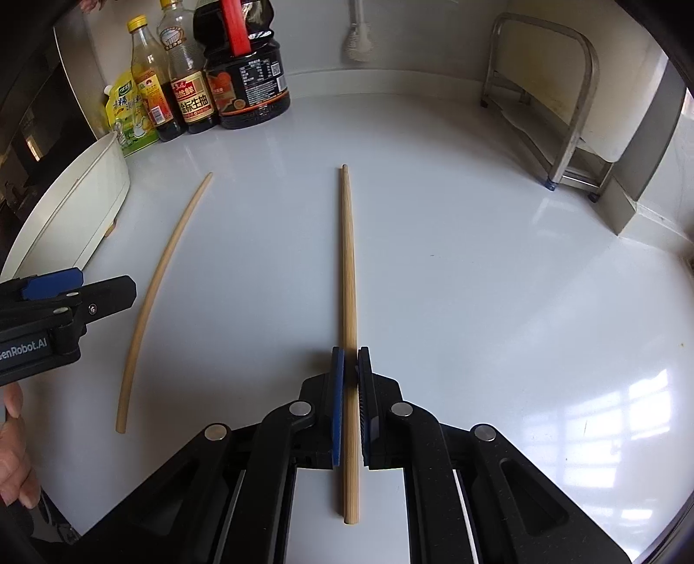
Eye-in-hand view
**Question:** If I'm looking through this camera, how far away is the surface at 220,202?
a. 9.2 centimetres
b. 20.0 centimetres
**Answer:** b

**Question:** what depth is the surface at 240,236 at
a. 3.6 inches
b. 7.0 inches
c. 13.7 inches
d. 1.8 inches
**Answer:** b

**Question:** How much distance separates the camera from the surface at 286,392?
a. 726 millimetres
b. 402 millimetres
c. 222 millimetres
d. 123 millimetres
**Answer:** d

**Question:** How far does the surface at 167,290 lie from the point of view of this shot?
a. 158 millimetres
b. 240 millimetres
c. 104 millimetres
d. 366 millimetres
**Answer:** a

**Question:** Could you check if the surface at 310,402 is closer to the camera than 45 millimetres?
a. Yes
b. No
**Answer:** b

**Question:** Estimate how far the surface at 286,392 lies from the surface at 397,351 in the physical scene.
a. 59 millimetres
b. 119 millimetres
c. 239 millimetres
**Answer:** a

